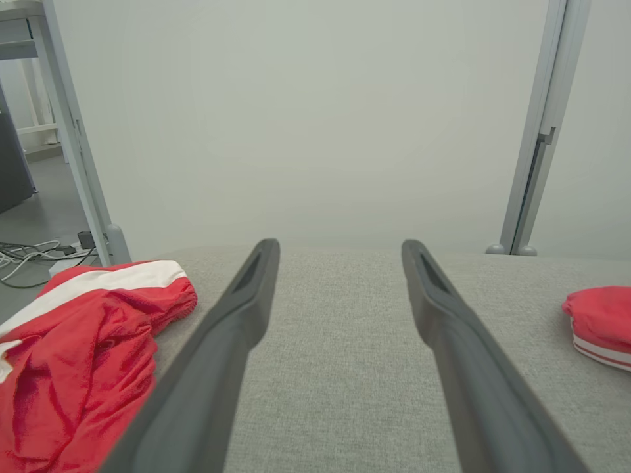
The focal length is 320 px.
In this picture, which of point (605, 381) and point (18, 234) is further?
point (18, 234)

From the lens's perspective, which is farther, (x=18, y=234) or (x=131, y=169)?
(x=18, y=234)

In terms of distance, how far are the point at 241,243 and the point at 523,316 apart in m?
0.666

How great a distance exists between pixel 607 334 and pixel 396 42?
0.564m

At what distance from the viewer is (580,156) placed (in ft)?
1.901

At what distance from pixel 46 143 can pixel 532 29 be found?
12.104 ft

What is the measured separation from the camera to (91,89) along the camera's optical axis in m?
0.738

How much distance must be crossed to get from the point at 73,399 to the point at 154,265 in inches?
5.56

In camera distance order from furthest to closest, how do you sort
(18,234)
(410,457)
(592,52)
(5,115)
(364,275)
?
(5,115)
(18,234)
(592,52)
(364,275)
(410,457)

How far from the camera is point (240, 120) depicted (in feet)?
2.291

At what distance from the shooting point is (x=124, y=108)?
742 mm

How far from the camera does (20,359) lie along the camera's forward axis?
25.7 cm

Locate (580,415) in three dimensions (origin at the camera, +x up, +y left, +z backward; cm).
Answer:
(-12.4, -18.0, -20.0)

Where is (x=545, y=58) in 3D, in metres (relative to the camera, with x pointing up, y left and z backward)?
(0.325, -0.418, -0.527)

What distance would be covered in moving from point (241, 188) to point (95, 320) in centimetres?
54.5

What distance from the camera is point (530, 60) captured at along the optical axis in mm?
532

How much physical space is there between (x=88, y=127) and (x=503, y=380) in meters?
0.958

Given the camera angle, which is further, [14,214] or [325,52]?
[14,214]

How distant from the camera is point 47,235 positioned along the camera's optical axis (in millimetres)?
1427

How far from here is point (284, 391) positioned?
245 mm

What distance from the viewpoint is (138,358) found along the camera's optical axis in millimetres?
260

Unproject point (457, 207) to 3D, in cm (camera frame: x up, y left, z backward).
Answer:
(6.2, -31.2, -67.7)

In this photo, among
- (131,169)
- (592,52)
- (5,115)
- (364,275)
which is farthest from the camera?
(5,115)
